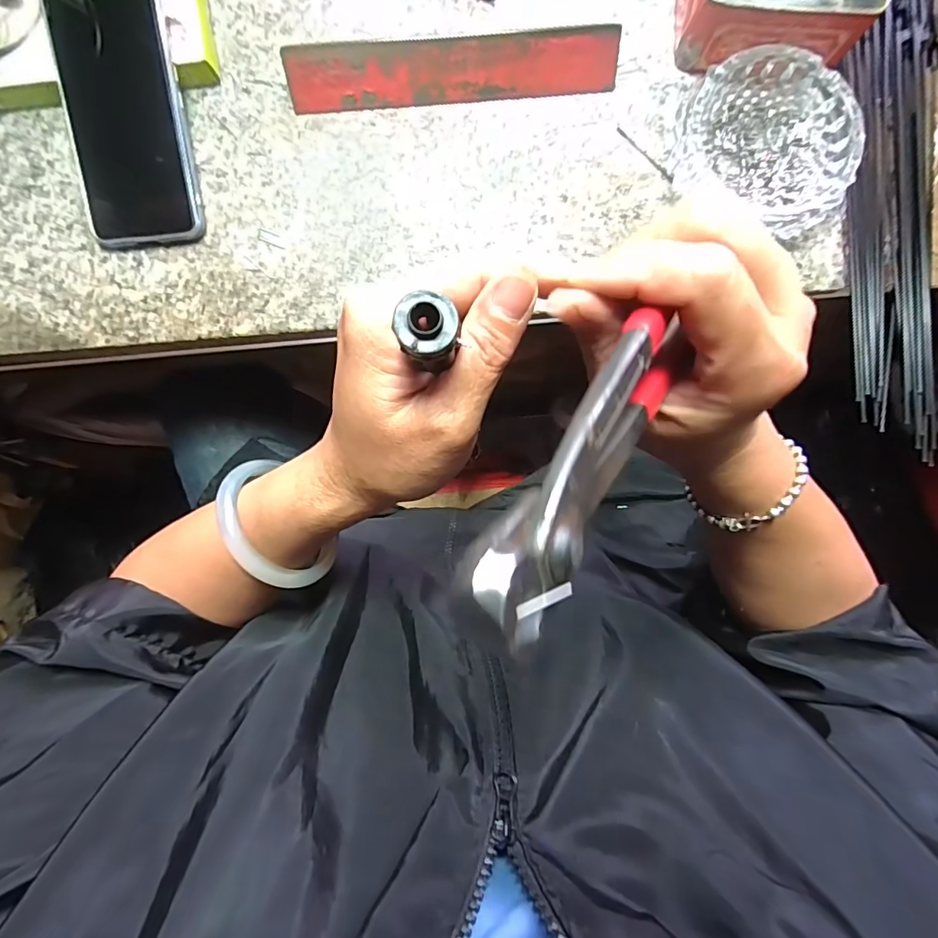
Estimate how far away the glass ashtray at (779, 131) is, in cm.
32.8
